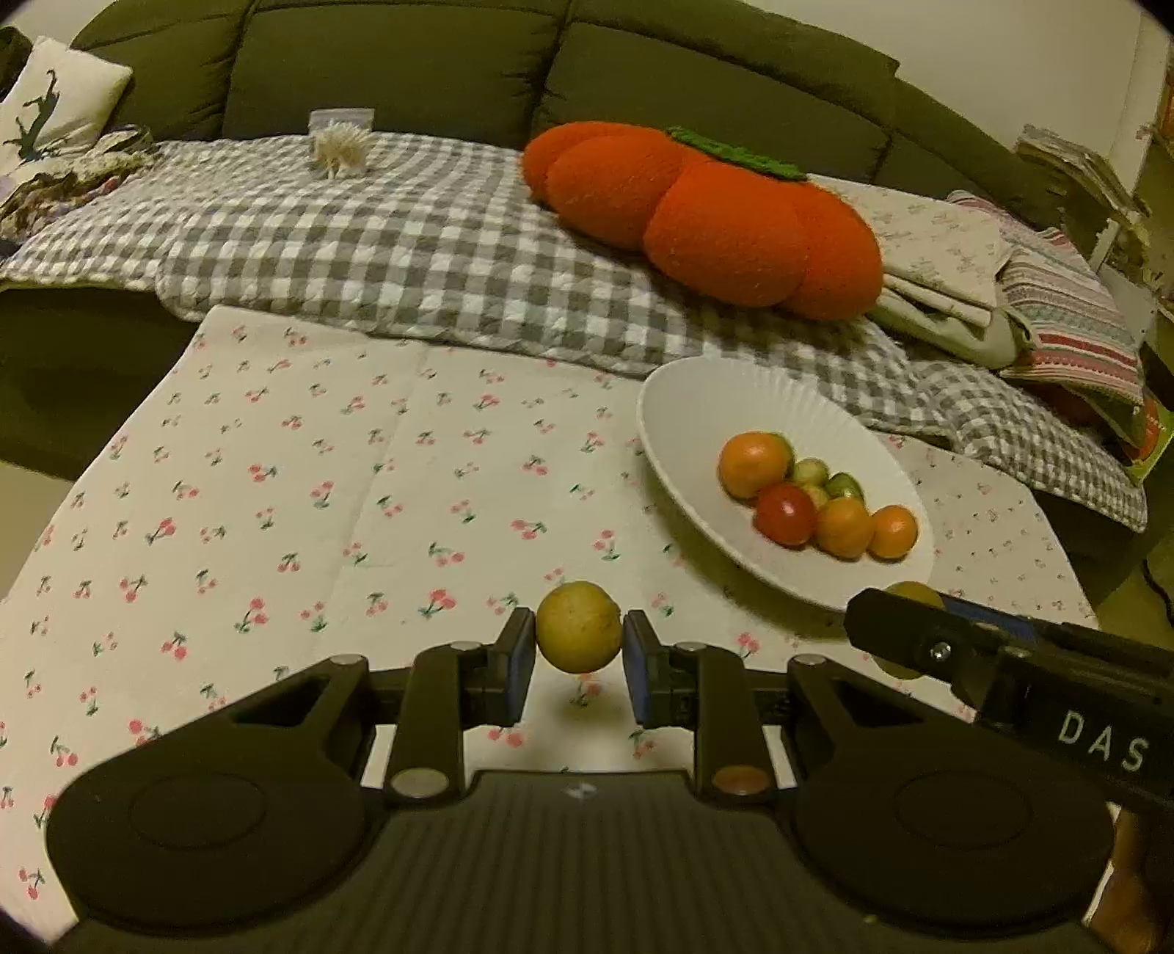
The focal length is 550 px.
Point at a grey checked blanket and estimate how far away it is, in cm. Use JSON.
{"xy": [438, 246], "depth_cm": 36.8}
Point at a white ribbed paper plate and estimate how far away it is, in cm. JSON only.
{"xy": [695, 402], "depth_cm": 34.0}
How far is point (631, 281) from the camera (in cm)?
40.1
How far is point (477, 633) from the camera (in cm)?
22.9
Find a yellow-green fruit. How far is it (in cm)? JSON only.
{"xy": [577, 627], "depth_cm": 13.9}
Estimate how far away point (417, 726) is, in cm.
7.4
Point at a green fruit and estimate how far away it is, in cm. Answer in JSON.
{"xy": [808, 472], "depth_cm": 32.7}
